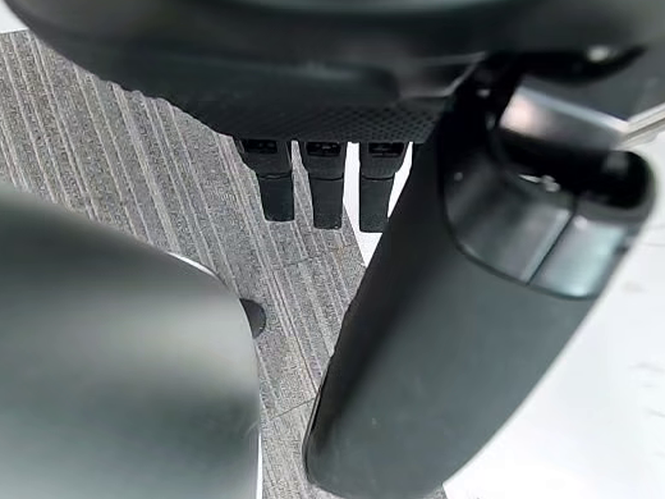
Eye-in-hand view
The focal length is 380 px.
Looking at the point at column 427, row 466 and the point at column 86, row 152, the camera sits closer to the point at column 427, row 466.
The estimated depth of the point at column 417, row 374 from the camera is 53 mm.
The distance between the lens and the point at column 322, row 422 is 68 mm.
The point at column 91, row 383 has a depth from the camera of 43 mm.
